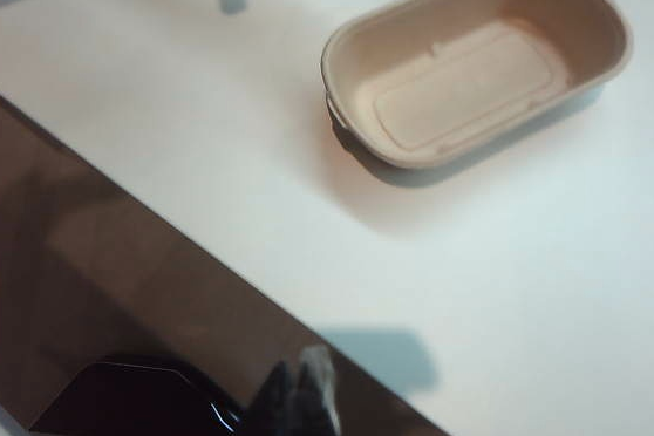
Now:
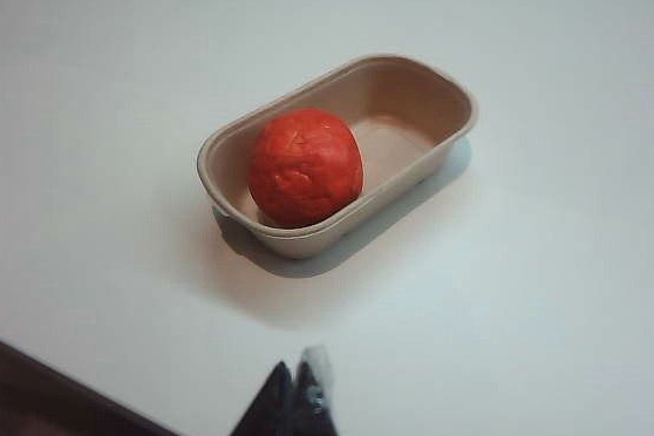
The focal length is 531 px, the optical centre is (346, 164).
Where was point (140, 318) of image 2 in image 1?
[256, 198]
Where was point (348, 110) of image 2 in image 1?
[481, 9]
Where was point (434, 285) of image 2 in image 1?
[530, 223]
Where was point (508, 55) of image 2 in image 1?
out of view
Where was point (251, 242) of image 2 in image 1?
[360, 142]
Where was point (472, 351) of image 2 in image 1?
[553, 294]
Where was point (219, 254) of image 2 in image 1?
[330, 150]
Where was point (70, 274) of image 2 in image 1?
[196, 143]
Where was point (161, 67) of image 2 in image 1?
out of view
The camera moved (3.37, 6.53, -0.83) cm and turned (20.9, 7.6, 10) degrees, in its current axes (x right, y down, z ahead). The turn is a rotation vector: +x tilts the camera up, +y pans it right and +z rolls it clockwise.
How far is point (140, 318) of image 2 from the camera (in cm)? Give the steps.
Match in image 1: (256, 198)
Lens distortion: small
With the camera's turn undone = (256, 198) rotated by (-20.9, -7.6, -10) degrees = (194, 436)
Parallax in y = 436 - 318 = 118 px
Pixels from centre = 436 - 164 = 272 px
Depth = (focal length · move down - pixels from centre · move ahead) / parallax = (531 · 6.53 - 272 · (-0.83)) / 118 = (3467.43 - (-225.76)) / 118 = 3693.19 / 118 = 31.3 cm
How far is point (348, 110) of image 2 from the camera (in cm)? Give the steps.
Match in image 1: (481, 9)
Lens distortion: small
With the camera's turn undone = (481, 9) rotated by (-20.9, -7.6, -10) degrees = (393, 194)
Parallax in y = 194 - 110 = 84 px
Pixels from centre = 194 - 164 = 30 px
Depth = (focal length · move down - pixels from centre · move ahead) / parallax = (531 · 6.53 - 30 · (-0.83)) / 84 = (3467.43 - (-24.9)) / 84 = 3492.33 / 84 = 41.6 cm
